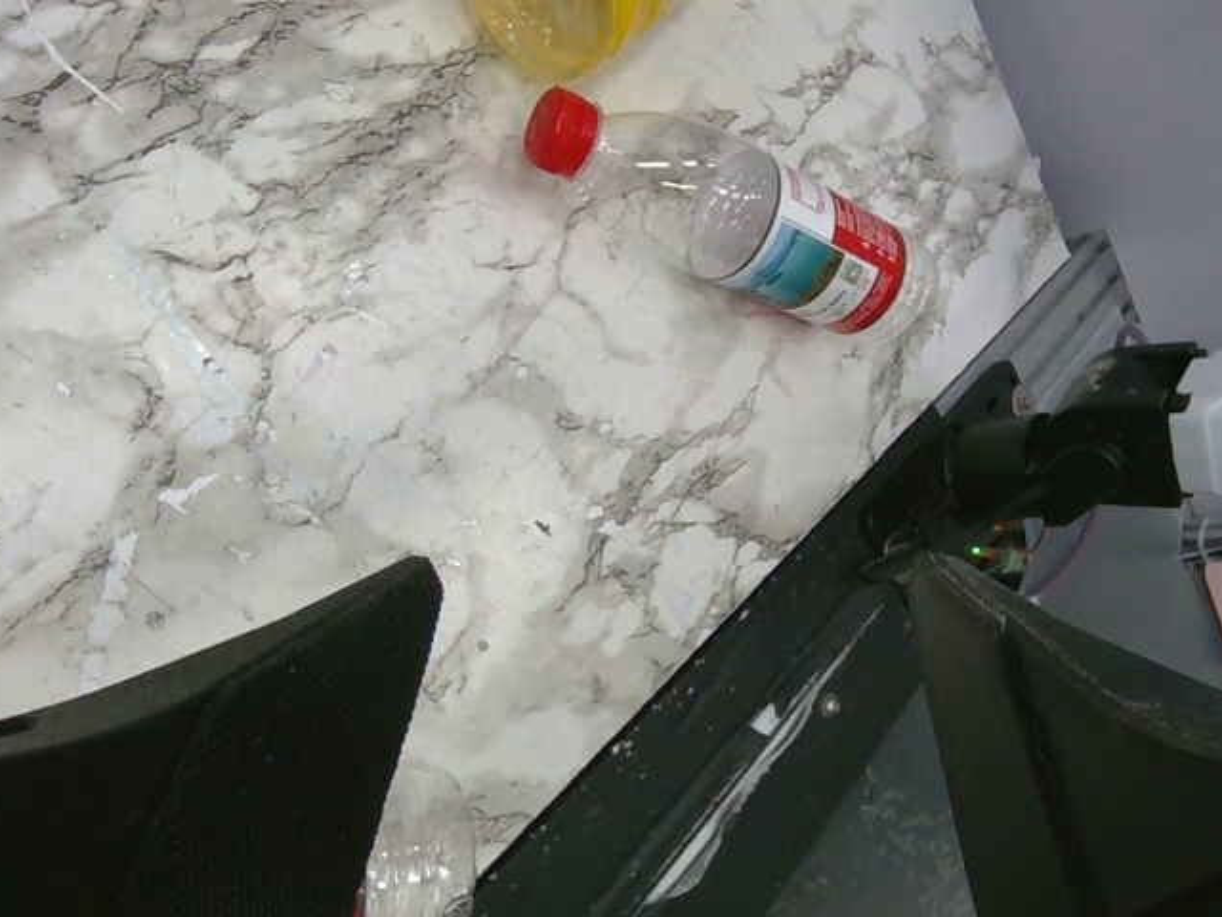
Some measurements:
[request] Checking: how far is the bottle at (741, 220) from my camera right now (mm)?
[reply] 368 millimetres from the camera.
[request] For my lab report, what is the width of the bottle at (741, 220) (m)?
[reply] Just about 0.062 metres.
